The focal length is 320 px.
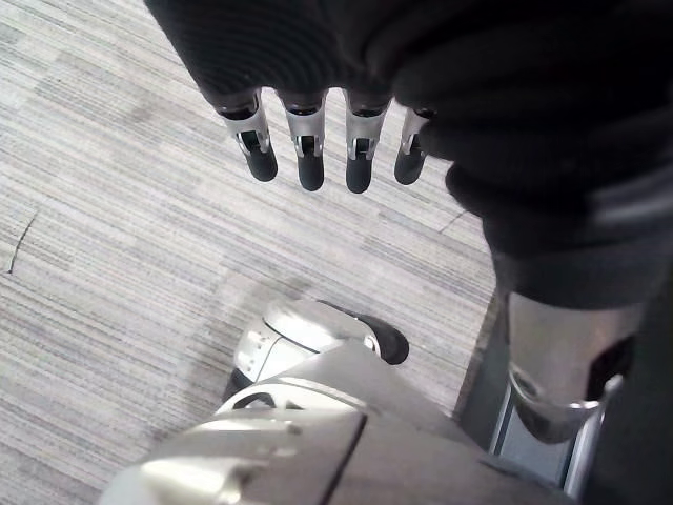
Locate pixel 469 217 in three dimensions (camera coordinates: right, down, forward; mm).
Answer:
(232, -86, 604)

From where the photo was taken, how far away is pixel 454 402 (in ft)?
1.765

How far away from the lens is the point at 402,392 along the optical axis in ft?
0.735

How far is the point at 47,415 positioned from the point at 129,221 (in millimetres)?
309

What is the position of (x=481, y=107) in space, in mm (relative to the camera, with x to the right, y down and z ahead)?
(23, -26, 55)

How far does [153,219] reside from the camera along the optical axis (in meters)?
0.532

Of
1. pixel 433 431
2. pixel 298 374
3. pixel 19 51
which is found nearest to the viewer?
pixel 433 431

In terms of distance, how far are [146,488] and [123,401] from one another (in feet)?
1.566

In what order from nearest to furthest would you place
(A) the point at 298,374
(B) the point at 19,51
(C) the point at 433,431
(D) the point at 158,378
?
(C) the point at 433,431 < (A) the point at 298,374 < (D) the point at 158,378 < (B) the point at 19,51

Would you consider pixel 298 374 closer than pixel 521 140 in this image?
No

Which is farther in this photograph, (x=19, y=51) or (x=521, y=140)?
(x=19, y=51)

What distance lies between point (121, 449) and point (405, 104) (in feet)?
2.011

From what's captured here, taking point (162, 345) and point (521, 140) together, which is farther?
point (162, 345)

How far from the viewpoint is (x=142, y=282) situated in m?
0.512

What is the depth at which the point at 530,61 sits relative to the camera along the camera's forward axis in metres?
0.047

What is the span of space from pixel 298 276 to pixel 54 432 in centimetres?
42.0

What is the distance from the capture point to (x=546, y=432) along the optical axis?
0.092 meters

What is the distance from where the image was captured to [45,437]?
0.457 m

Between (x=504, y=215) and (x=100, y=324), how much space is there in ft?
1.984

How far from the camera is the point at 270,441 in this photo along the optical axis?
0.412 ft

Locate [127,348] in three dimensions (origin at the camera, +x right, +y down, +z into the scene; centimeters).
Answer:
(-33.8, 13.3, 49.3)

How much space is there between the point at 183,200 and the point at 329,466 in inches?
21.26

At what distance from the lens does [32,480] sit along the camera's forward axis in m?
0.446
